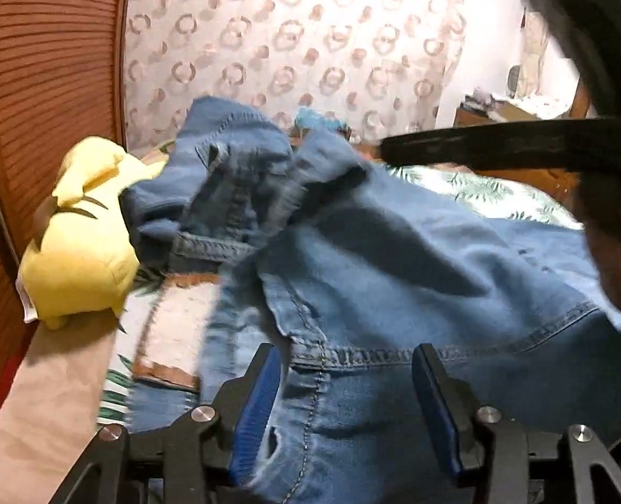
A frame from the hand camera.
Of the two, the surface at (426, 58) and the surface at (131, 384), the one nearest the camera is the surface at (131, 384).
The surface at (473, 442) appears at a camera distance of six centimetres.
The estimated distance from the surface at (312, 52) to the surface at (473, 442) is two hundred thirteen centimetres.
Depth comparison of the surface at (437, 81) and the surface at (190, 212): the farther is the surface at (437, 81).
